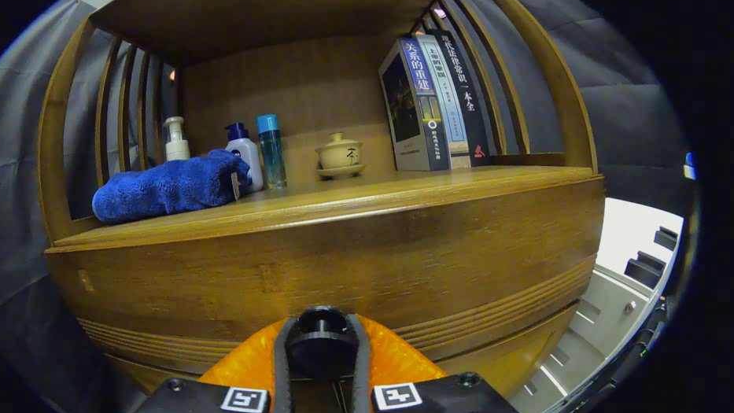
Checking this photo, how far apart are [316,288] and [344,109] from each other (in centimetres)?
45.8

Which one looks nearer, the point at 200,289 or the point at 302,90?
the point at 200,289

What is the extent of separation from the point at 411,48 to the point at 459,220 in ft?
1.06

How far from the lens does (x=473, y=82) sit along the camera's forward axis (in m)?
0.32

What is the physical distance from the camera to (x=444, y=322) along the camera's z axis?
154 millimetres

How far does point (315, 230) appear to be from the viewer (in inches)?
5.10

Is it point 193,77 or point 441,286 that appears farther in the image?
point 193,77

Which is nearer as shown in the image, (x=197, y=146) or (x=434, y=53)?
(x=434, y=53)

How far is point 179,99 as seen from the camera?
41.8 centimetres

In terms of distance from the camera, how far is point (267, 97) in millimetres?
465

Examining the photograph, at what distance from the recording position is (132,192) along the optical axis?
178 millimetres

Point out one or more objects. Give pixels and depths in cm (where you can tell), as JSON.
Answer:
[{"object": "clear blue bottle", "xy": [271, 151]}, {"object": "black knob", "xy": [321, 334]}, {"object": "wooden cabinet", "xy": [322, 255], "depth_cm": 13.3}, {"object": "white pump bottle", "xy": [175, 141], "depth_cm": 36.8}]

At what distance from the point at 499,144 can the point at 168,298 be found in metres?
0.41

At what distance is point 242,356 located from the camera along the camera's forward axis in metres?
0.09

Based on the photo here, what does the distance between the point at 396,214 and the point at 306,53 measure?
0.53 metres

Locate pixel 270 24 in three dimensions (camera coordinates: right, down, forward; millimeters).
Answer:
(-170, -431, 353)

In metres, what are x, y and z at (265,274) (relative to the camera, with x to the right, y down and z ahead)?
(-0.056, 0.044, 0.130)

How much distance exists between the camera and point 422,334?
0.15 m
